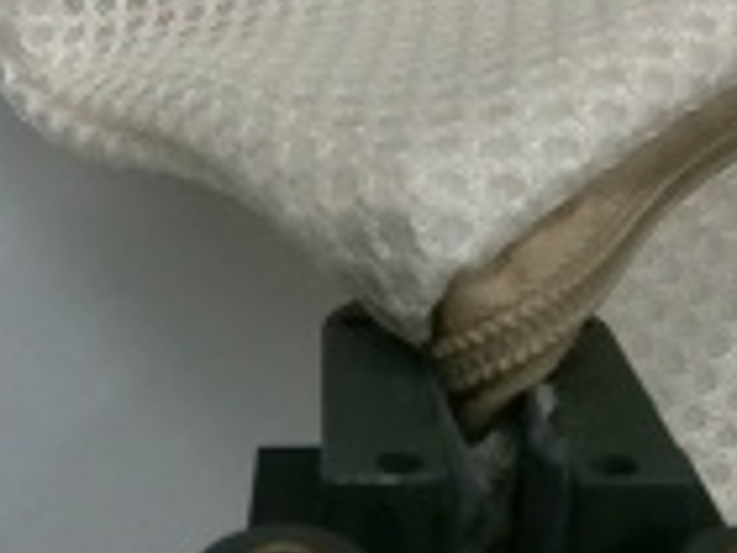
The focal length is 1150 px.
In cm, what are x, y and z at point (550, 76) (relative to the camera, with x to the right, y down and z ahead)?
(1.5, -1.6, 9.5)

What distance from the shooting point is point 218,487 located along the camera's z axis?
152 mm

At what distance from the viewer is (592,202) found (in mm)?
94

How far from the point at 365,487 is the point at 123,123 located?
0.179 feet

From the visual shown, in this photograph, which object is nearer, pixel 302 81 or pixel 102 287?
pixel 302 81

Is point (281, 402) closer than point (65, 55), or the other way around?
point (65, 55)

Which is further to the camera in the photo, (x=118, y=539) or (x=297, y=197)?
(x=118, y=539)

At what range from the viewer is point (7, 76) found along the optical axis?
0.410 feet

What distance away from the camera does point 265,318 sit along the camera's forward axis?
170 millimetres

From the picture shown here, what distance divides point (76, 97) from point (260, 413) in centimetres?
5.7

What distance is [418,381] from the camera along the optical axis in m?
0.089

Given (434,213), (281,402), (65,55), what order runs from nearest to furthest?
1. (434,213)
2. (65,55)
3. (281,402)

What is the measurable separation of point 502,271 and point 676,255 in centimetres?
2.6

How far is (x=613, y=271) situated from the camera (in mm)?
95

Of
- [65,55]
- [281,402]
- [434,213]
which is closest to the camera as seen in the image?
[434,213]

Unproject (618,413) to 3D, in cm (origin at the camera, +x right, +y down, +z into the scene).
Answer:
(1.8, 1.0, 8.4)

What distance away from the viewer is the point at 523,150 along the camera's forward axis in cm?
9.1

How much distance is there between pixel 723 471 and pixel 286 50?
59mm

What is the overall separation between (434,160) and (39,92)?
5.4 cm

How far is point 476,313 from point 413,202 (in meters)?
0.010

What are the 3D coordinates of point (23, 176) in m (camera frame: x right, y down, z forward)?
(-0.053, -0.015, 0.176)

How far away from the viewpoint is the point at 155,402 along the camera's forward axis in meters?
0.158

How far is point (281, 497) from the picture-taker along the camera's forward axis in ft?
0.273
